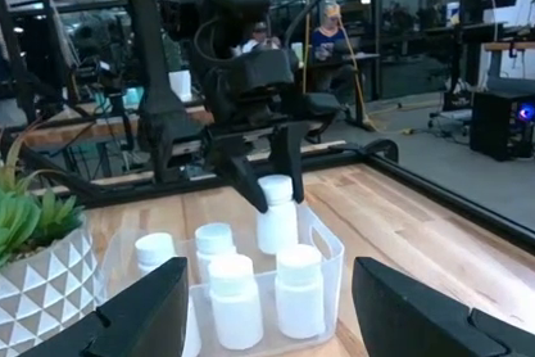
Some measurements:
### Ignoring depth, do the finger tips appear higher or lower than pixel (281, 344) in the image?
higher

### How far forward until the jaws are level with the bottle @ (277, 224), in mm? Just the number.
271

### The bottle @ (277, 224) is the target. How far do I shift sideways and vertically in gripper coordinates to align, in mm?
right by 24, then down by 97

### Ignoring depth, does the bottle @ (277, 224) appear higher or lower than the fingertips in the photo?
higher

